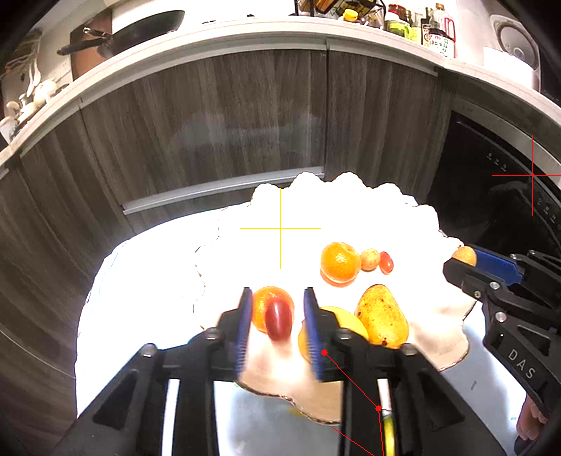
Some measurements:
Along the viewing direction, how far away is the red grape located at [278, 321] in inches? ~6.7 in
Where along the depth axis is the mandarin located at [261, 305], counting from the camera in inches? ~7.3 in
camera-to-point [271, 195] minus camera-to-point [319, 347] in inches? ~7.9 in
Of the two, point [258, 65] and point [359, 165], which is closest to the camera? Point [258, 65]
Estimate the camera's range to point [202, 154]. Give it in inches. ~18.2 in
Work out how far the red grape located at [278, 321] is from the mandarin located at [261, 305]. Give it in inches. ~1.0 in
